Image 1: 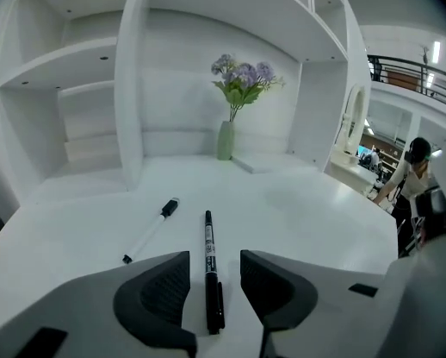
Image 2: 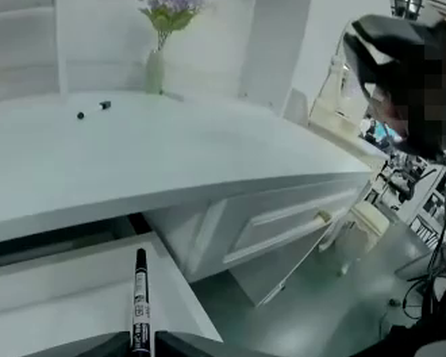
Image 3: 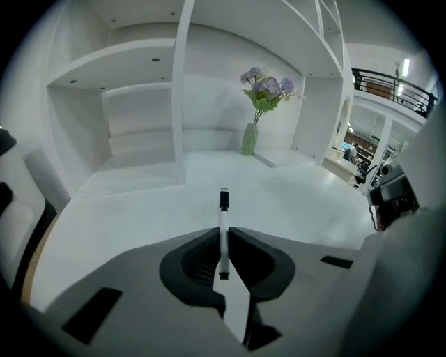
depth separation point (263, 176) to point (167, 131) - 5.1 cm
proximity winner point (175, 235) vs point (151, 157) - Point (175, 235)
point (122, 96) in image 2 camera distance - 48.5 cm
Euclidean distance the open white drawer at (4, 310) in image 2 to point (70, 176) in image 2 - 14.9 cm
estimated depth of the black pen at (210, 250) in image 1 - 12.7 cm
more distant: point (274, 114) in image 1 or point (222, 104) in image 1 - Point (274, 114) in image 1
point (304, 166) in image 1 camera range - 50.9 cm
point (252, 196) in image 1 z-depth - 25.6 cm
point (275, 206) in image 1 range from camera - 23.4 cm
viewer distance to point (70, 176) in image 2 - 12.7 cm
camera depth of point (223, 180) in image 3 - 25.1 cm
